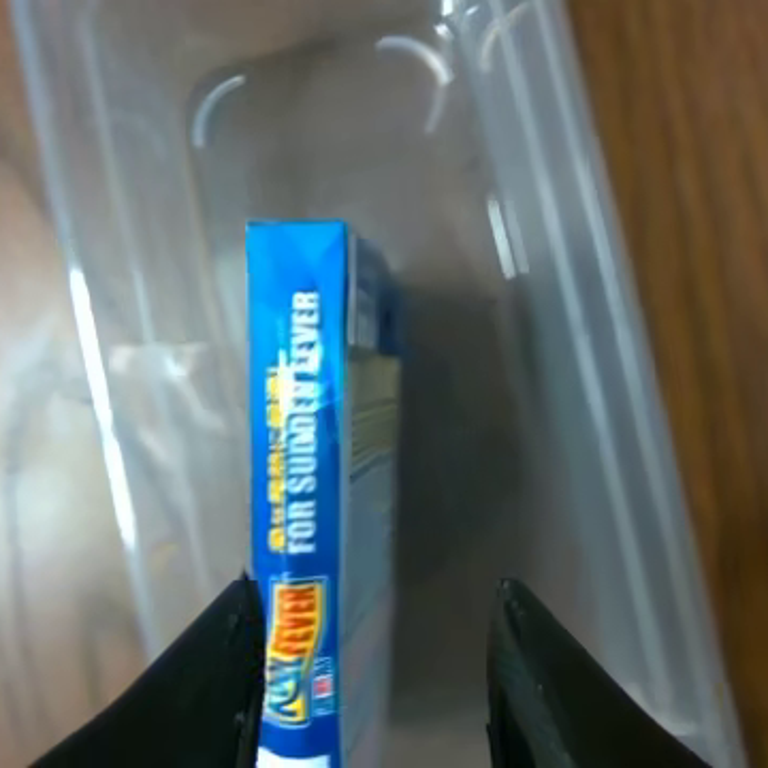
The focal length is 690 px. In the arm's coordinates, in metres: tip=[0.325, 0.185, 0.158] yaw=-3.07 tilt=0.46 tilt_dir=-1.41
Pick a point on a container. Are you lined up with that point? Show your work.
Container: pixel (374, 114)
Where the gripper would land: (396, 486)
Error right in the image: about -0.010 m
Error up in the image: about 0.142 m
Image right, in the arm's axes = (cos(yaw), sin(yaw)) = (cos(-3.07), sin(-3.07)) = (-0.997, -0.072)
Image up, in the arm's axes = (-sin(yaw), cos(yaw)) = (0.072, -0.997)
Move = error right * image right + error up * image up = -0.010 * (-0.997, -0.072) + 0.142 * (0.072, -0.997) = (0.020, -0.141) m
Target = tip + move = (0.325, 0.185) + (0.020, -0.141) = (0.345, 0.044) m
Length of the move = sqrt(0.020^2 + (-0.141)^2) = 0.142 m
Lined up (within 0.02 m)? 0.142 >= 0.02, so no
